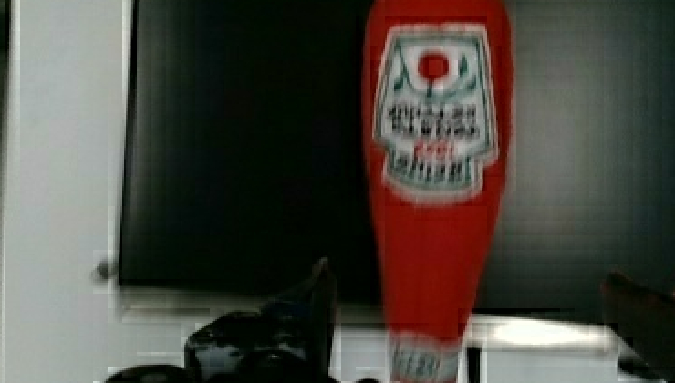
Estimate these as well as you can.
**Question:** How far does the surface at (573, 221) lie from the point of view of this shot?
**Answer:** 324 millimetres.

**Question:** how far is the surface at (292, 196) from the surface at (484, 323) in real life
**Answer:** 134 millimetres.

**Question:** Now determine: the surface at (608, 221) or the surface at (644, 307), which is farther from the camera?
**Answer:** The surface at (608, 221).

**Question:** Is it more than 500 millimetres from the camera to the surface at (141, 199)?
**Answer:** No.

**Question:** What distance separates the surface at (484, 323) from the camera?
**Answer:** 326 millimetres.

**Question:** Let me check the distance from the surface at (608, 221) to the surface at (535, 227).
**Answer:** 43 millimetres.

